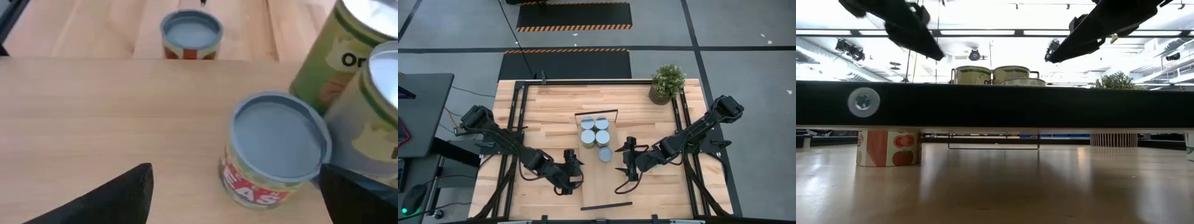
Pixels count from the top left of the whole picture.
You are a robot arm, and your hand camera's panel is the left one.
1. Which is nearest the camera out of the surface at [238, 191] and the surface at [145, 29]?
surface at [238, 191]
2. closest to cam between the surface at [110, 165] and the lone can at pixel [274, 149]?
lone can at pixel [274, 149]
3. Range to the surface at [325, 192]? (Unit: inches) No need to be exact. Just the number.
4
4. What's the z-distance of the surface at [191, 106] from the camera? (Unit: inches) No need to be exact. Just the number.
9
